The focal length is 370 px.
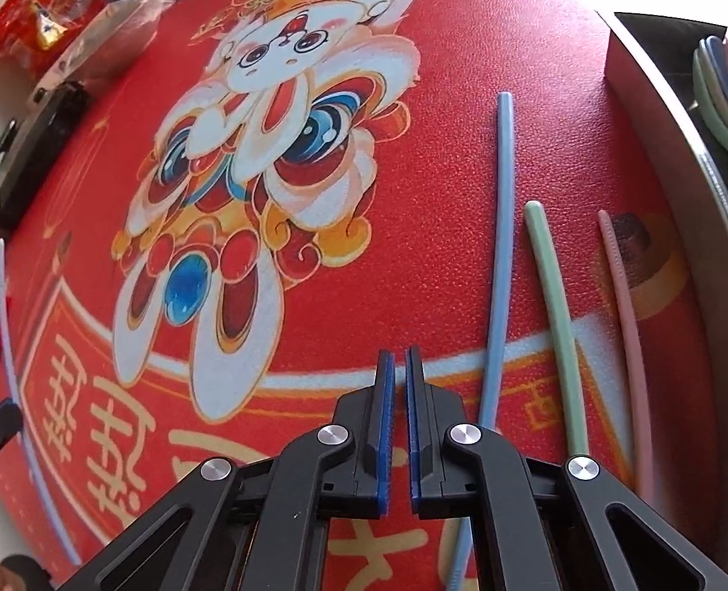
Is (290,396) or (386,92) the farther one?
(386,92)

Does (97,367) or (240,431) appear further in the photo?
(97,367)

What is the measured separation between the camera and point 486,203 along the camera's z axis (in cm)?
13.9

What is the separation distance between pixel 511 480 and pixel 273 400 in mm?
105

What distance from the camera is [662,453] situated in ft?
0.29

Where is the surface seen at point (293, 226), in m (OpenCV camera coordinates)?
(-0.033, -0.031, 0.167)

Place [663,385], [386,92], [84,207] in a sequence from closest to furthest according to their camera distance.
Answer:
[663,385] → [386,92] → [84,207]

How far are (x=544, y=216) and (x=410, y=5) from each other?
0.20 metres

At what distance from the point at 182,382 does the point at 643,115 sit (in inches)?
9.57

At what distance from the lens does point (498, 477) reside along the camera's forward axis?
0.204 feet

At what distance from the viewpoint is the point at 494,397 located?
0.12 m

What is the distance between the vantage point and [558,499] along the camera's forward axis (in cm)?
6.0

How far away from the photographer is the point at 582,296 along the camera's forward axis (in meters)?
0.12

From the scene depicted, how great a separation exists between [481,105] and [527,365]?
12.2cm

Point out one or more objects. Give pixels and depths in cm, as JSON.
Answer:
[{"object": "green chopstick", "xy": [556, 320], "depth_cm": 11.2}, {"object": "pink chopstick", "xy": [631, 344], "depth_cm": 10.1}]

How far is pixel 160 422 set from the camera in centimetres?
16.1

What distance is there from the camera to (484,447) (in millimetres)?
71

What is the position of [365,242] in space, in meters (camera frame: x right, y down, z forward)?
(0.001, -0.022, 0.152)
